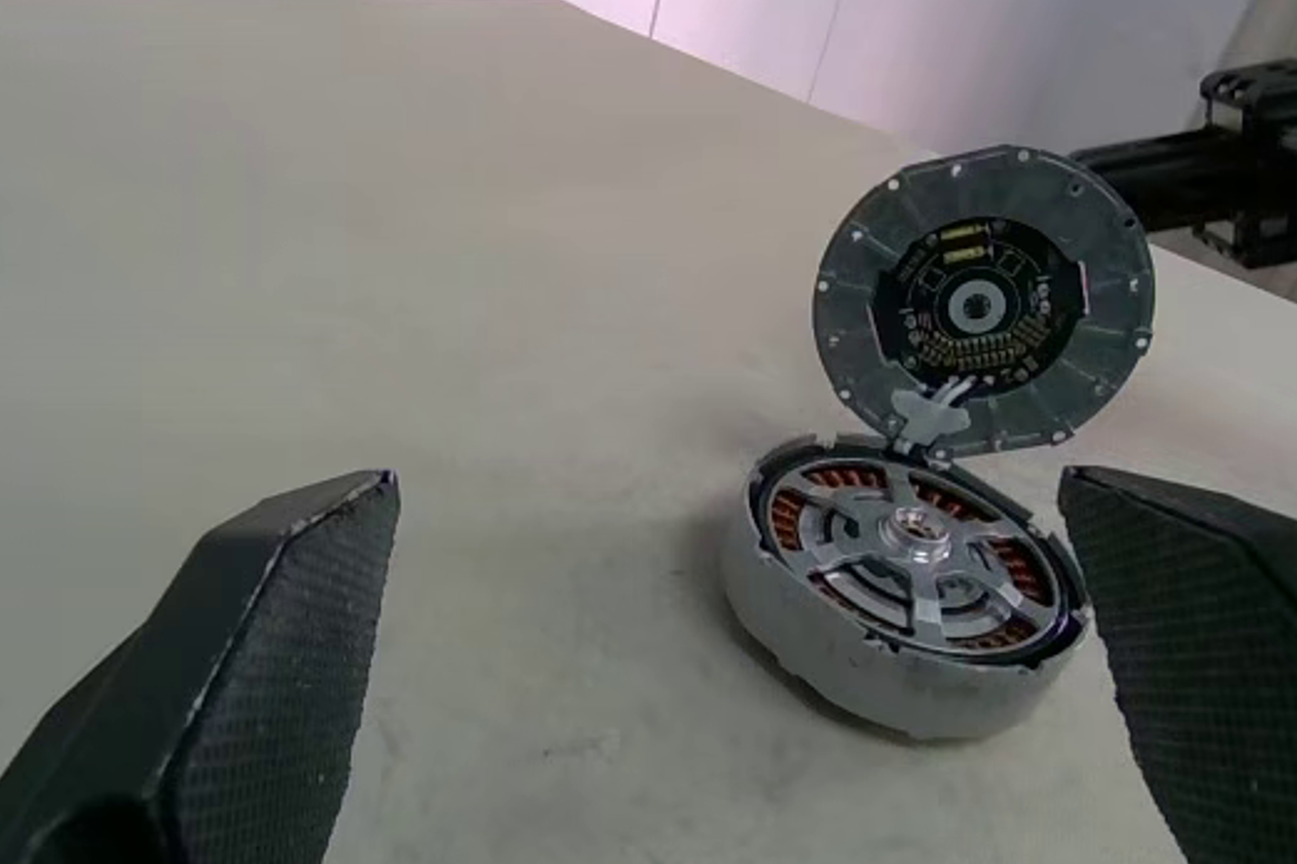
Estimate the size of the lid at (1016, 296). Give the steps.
Physical size ≈ 8.9 cm
Opposite edges: (814, 328), (1151, 275)
Size in the image = √((1151 - 814)² + (328 - 275)²) = 341 px
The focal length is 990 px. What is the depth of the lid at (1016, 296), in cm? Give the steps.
Distance = focal length · physical size / size in the image = 990 · 8.9 / 341 = 25.8 cm
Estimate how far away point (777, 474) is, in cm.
28.0
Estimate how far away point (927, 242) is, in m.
0.27
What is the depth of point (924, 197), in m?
0.26
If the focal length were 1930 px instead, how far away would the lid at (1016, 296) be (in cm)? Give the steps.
Distance = focal length · physical size / size in the image = 1930 · 8.9 / 341 = 50.4 cm
